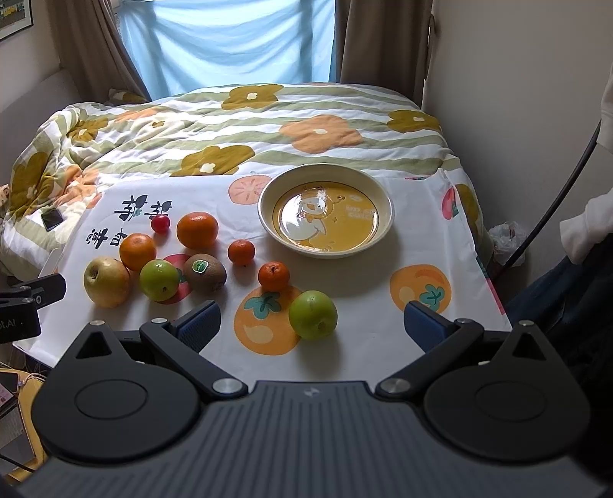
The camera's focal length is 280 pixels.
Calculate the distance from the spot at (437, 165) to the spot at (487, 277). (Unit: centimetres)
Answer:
Looks like 62.6cm.
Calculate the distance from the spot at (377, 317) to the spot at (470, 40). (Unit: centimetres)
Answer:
Looks like 117.6cm.
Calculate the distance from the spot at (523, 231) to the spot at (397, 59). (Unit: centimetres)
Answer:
Looks like 112.1cm.
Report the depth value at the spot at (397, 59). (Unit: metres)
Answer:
Roughly 1.295m from the viewpoint.
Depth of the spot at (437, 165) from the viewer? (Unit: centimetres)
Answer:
Somewhere near 82.5cm.
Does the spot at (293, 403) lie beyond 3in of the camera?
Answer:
Nope.
